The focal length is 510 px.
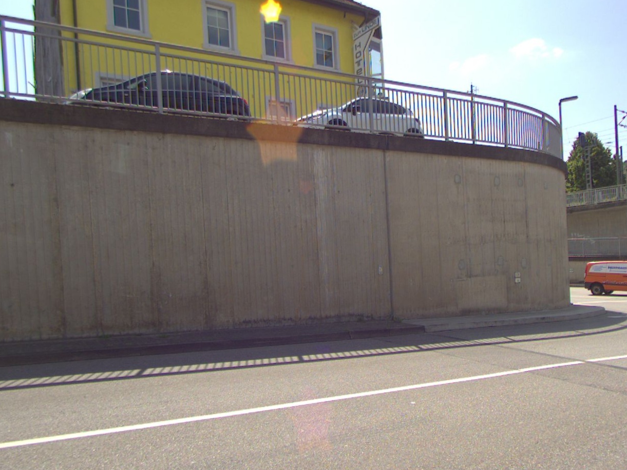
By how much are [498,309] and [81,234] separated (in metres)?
10.6

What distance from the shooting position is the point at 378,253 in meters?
11.8

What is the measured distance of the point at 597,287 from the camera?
1193 inches

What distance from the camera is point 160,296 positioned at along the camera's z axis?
9189mm

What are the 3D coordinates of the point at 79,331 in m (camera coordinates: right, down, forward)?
(-3.96, 1.57, 8.49)

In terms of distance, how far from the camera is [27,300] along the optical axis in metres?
8.11

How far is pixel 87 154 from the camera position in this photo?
870cm

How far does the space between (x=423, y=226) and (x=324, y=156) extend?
324 centimetres

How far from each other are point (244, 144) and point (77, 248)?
12.1 feet

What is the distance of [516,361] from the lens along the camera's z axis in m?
7.35

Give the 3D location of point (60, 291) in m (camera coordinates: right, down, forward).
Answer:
(-4.21, 0.91, 8.37)

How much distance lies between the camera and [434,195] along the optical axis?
1290 cm

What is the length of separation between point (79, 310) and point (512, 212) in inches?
455

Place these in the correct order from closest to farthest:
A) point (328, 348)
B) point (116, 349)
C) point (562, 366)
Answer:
point (562, 366) < point (116, 349) < point (328, 348)

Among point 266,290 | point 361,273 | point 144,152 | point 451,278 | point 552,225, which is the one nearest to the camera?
point 144,152

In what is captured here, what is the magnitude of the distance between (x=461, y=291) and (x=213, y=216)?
702 cm

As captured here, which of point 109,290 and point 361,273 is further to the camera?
point 361,273

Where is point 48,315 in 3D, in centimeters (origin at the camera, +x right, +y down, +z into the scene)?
(-438, 128, 827)

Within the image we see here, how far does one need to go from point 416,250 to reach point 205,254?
5.39m

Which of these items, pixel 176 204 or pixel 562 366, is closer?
pixel 562 366

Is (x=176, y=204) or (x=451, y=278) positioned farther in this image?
(x=451, y=278)

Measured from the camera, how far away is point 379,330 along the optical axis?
10375 millimetres

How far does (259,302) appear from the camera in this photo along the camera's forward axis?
1021 centimetres
